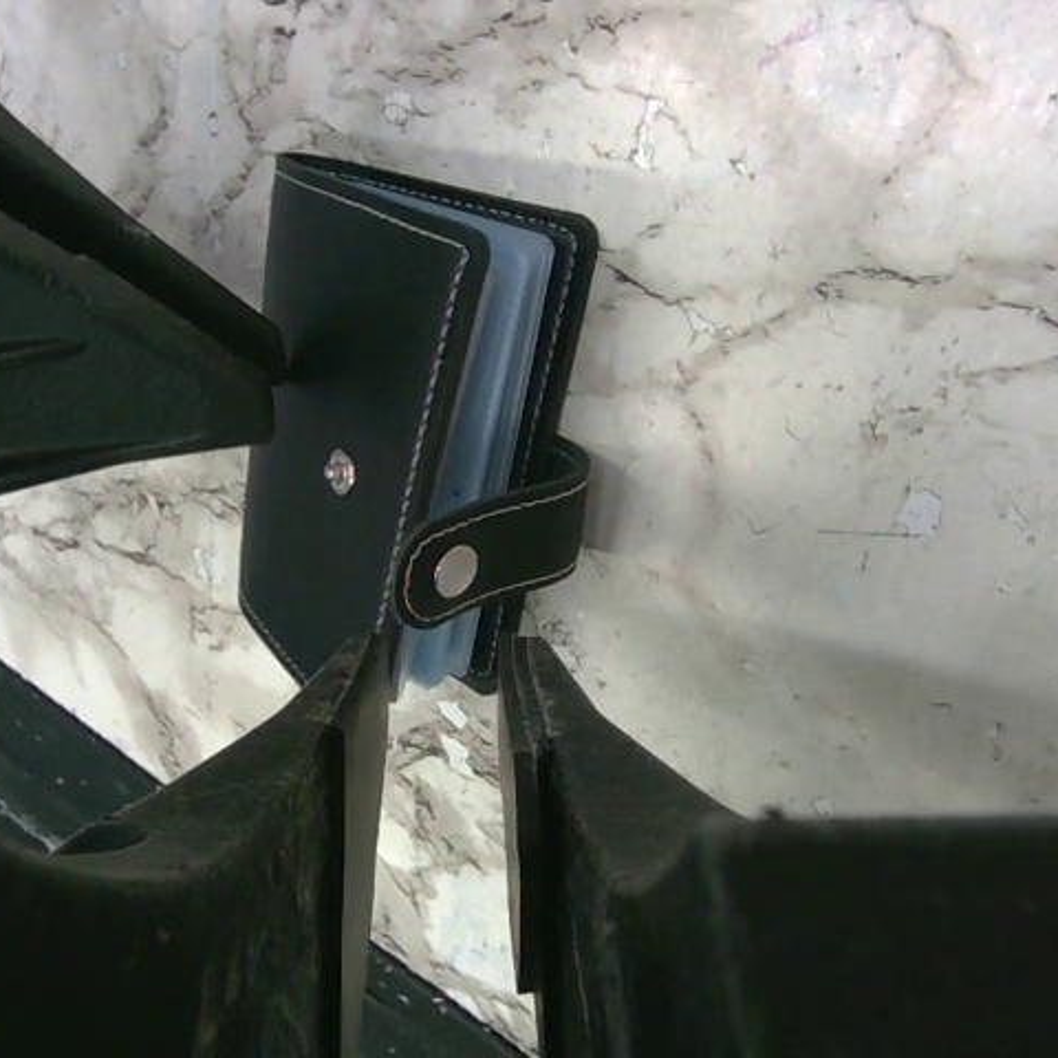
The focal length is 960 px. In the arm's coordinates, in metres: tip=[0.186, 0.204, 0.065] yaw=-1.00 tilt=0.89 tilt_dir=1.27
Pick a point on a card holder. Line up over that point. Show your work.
Card holder: pixel (415, 505)
Spot straight below the gripper: (622, 577)
Error right in the picture ≈ -0.021 m
Error up in the picture ≈ 0.018 m
Picture right, in the arm's axes = (cos(yaw), sin(yaw)) = (cos(-1.00), sin(-1.00)) = (0.540, -0.841)
Picture up, in the arm's axes = (-sin(yaw), cos(yaw)) = (0.841, 0.540)
Move = error right * picture right + error up * picture up = -0.021 * (0.540, -0.841) + 0.018 * (0.841, 0.540) = (0.004, 0.027) m
Target = tip + move = (0.186, 0.204) + (0.004, 0.027) = (0.190, 0.231) m
Distance to move = sqrt(0.004^2 + 0.027^2) = 0.027 m
Already lined up (within 0.02 m)? 0.027 >= 0.02, so no
